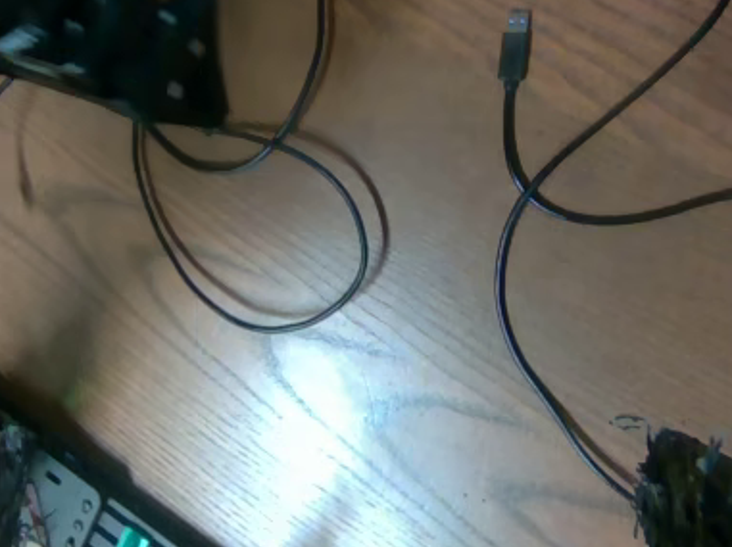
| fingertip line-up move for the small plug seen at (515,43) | 11.7 centimeters right; 4.0 centimeters up |
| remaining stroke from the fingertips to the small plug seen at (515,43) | 31.9 centimeters |
